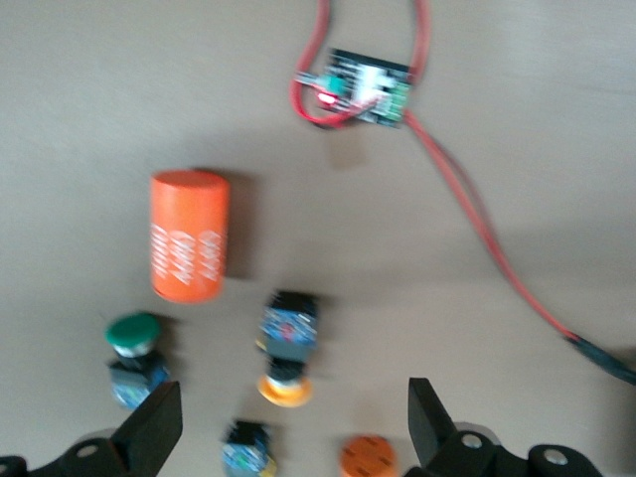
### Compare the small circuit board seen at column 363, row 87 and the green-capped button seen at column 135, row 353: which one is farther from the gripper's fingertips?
the green-capped button

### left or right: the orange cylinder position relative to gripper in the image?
left

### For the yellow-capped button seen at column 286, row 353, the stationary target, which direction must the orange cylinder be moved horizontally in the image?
right

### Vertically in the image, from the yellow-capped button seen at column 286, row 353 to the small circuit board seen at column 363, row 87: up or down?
up

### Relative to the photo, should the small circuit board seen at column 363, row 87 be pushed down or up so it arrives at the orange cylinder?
down

